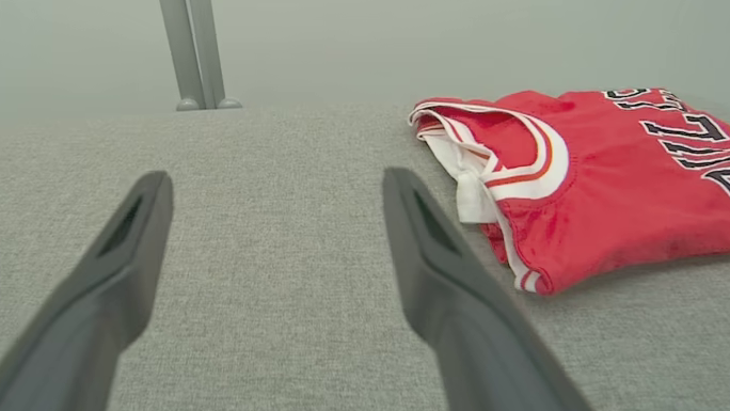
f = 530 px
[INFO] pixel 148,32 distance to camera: 29.0 inches
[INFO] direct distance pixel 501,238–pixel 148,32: 25.1 inches
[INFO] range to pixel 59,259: 11.9 inches
